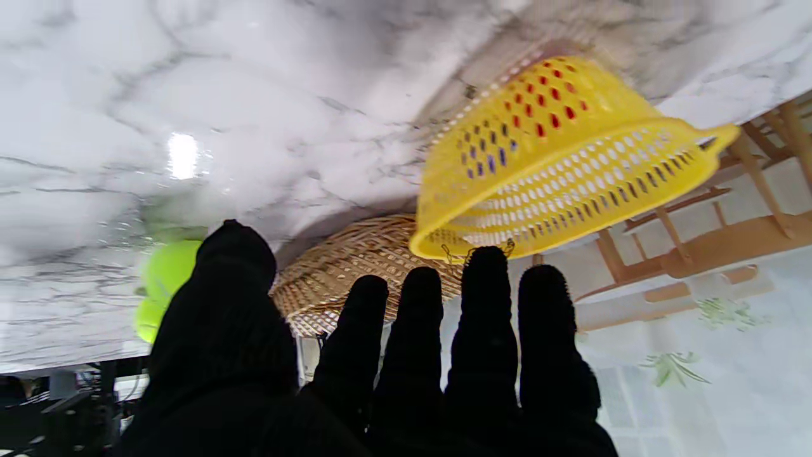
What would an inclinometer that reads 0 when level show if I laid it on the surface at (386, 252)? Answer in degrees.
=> 81 degrees
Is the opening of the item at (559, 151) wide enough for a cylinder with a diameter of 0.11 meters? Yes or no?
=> Yes
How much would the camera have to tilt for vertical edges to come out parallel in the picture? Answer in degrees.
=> 21 degrees
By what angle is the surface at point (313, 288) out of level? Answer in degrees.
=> 78 degrees
